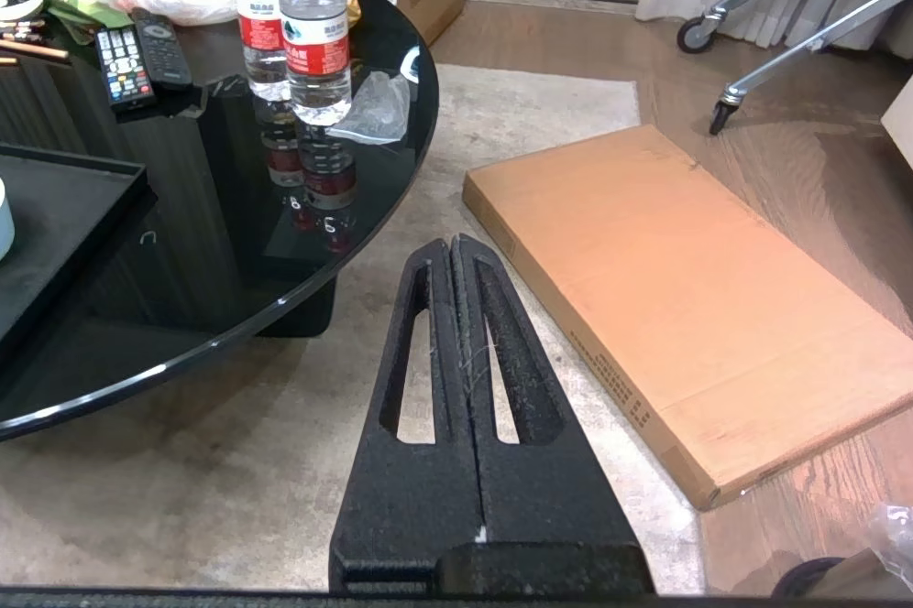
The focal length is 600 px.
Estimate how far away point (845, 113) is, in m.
1.589
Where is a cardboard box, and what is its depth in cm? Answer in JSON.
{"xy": [750, 362], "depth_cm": 91.3}
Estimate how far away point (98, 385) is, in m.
0.408
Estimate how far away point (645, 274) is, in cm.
102.6
